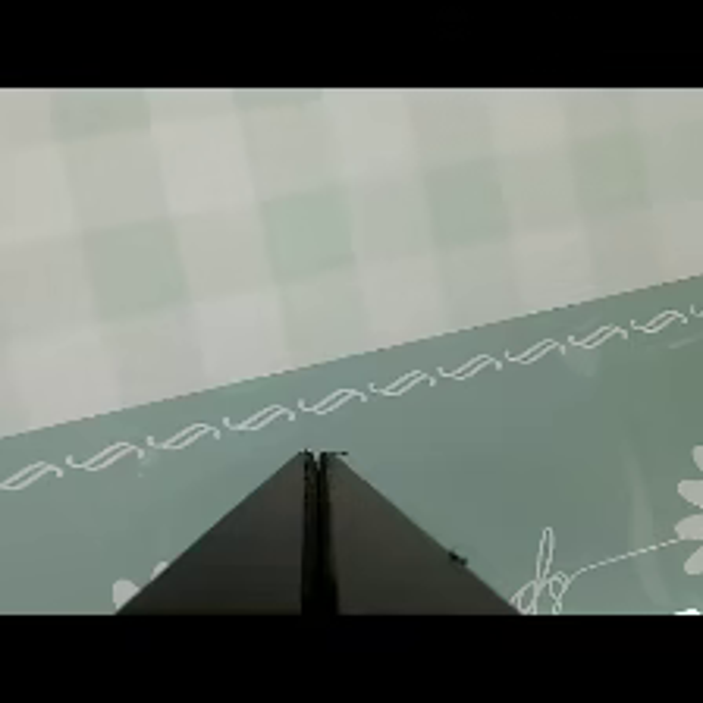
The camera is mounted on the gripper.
Operator: What is the distance between the camera and the spot at pixel 406,381 in inches? Answer in a sentence.
Robot: The range from the camera to the spot at pixel 406,381 is 14.0 in.
Operator: How far is the spot at pixel 23,324 from me, looking through this camera in inches? Answer in a sentence.
Robot: The spot at pixel 23,324 is at a depth of 12.5 in.
Operator: Work out how far the spot at pixel 585,491 is from the camera's viewpoint. (Unit: inches) Answer in a sentence.
Robot: The spot at pixel 585,491 lies at roughly 14.9 in from the camera.
Operator: I want to know how far the spot at pixel 535,230 is from the spot at pixel 23,324. (Unit: inches) Answer in a sentence.
Robot: The spot at pixel 23,324 lies at a distance from the spot at pixel 535,230 of about 9.4 in.
